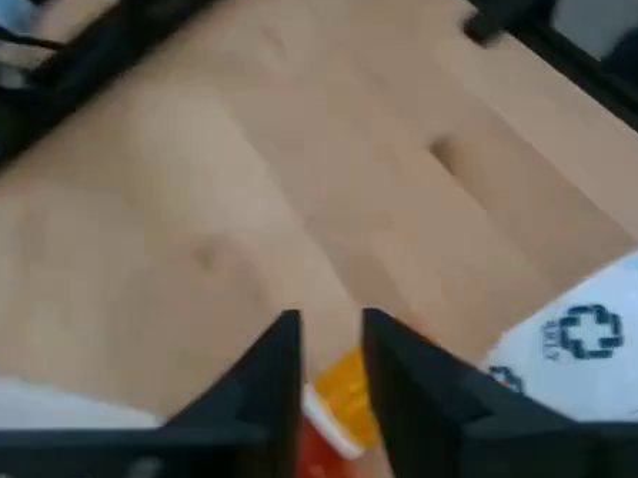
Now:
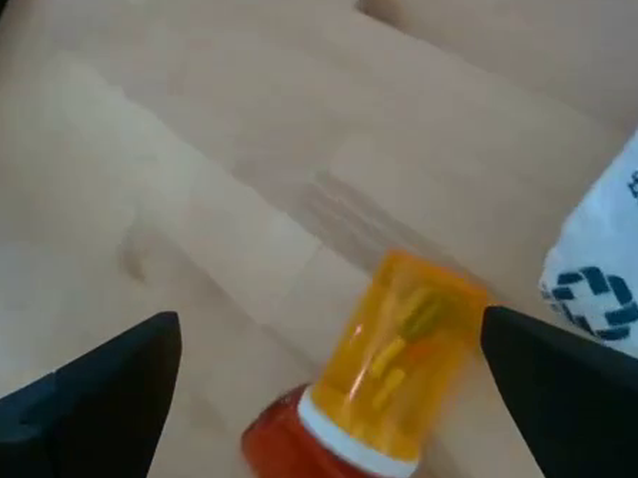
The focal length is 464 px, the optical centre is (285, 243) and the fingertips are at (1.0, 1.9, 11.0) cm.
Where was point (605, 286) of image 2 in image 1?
[513, 380]
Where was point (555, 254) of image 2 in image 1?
[492, 354]
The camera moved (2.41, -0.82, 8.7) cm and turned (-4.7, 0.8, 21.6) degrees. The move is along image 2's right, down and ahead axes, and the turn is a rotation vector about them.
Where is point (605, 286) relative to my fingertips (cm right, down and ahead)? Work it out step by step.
In image 1: (513, 380)
Lens distortion: small
Without the rotation = (513, 380) rotated by (4.7, -0.8, -21.6) degrees = (529, 250)
Shift in x = 529 - 605 = -76 px
Pixels from centre = 529 - 285 = 244 px
Depth = (focal length × move right - pixels from centre × move ahead) / shift = (464 × 2.41 - 244 × 8.7) / (-76) = (1118.24 - 2122.8) / (-76) = -1004.56 / (-76) = 13.2 cm
Right of the camera = (x - centre x) × depth / focal length = (605 - 285) × 13.2 / 464 = 9.1 cm
Down from the camera = (y - centre y) × depth / focal length = (286 - 243) × 13.2 / 464 = 1.2 cm
Offset = (right, down, depth) - fingertips = (9.1, 1.2, 13.2) - (1.0, 1.9, 11.0) = (8.1, -0.7, 2.2) cm
Between the fingers? no
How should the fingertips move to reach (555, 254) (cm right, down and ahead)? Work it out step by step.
In image 1: (492, 354)
Lens distortion: small
Without the rotation = (492, 354) rotated by (4.7, -0.8, -21.6) degrees = (501, 234)
Shift in x = 501 - 555 = -54 px
Pixels from centre = 501 - 285 = 216 px
Depth = (focal length × move right - pixels from centre × move ahead) / shift = (464 × 2.41 - 216 × 8.7) / (-54) = (1118.24 - 1879.2) / (-54) = -760.96 / (-54) = 14.1 cm
Right of the camera = (x - centre x) × depth / focal length = (555 - 285) × 14.1 / 464 = 8.2 cm
Down from the camera = (y - centre y) × depth / focal length = (254 - 243) × 14.1 / 464 = 0.3 cm
Offset = (right, down, depth) - fingertips = (8.2, 0.3, 14.1) - (1.0, 1.9, 11.0) = (7.2, -1.6, 3.1) cm
Between the fingers? no
